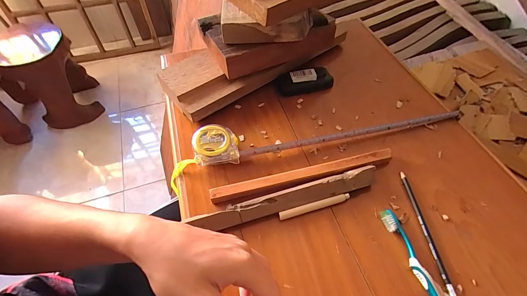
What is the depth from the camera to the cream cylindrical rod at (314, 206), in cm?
38.4
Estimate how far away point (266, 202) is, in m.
0.371
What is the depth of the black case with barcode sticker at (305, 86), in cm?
52.2
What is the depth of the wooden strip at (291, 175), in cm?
40.4
